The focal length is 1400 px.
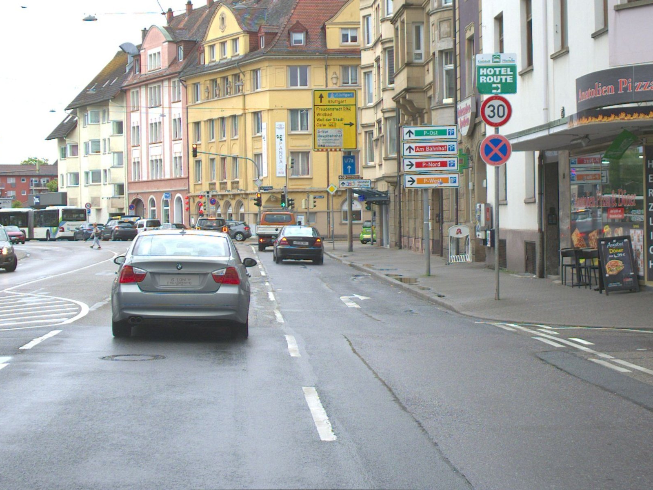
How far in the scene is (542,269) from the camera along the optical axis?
35.9 metres

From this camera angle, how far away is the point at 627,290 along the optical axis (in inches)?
1017

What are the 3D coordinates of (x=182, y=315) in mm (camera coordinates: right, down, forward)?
(-1715, 826, 16611)

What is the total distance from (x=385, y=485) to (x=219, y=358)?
28.7 feet

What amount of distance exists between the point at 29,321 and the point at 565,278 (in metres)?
15.5

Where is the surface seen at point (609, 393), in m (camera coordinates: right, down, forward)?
(2.53, 1.32, 12.54)

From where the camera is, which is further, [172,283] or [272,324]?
[272,324]

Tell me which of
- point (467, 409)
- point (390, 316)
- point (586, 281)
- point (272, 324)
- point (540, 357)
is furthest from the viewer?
point (586, 281)

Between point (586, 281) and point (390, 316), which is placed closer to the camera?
point (390, 316)

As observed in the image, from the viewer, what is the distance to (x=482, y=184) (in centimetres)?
4593

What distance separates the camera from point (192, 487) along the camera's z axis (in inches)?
314

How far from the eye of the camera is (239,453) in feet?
29.9

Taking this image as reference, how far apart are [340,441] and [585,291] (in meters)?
17.6

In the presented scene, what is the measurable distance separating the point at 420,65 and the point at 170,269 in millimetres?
39784

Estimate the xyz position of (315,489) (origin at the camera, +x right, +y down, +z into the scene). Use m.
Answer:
(-0.06, 1.37, 7.91)

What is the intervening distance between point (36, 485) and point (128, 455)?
103 cm

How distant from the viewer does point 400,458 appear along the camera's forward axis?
8988 mm

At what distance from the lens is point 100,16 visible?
45.7 metres

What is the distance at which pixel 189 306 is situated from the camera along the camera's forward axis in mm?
16596

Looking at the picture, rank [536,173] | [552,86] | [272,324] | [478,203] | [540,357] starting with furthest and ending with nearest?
[478,203] → [536,173] → [552,86] → [272,324] → [540,357]

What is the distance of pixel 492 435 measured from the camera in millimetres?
10046

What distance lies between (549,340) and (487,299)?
823 centimetres
